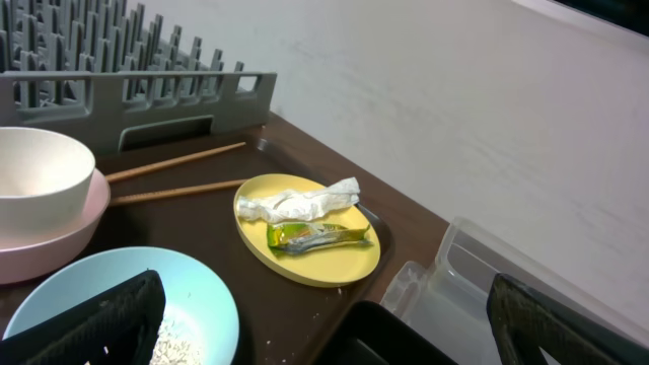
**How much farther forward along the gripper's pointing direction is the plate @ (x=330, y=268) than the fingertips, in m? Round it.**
Roughly 0.22 metres

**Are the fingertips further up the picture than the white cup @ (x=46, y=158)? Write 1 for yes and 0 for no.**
0

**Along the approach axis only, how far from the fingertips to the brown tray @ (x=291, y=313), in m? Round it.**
Roughly 0.15 metres

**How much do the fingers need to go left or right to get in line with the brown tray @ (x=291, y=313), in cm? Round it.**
Left: 3 centimetres

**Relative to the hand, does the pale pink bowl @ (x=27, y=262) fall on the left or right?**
Left

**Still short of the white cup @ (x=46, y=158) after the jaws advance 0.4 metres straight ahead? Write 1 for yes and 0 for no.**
0

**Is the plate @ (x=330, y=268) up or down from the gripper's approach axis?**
Down

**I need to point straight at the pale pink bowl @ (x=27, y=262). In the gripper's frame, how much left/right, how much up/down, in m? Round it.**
Left: 0.19 metres and down: 0.07 metres

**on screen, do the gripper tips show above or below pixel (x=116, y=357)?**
Above

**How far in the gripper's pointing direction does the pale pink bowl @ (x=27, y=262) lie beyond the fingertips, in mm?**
Roughly 100 millimetres

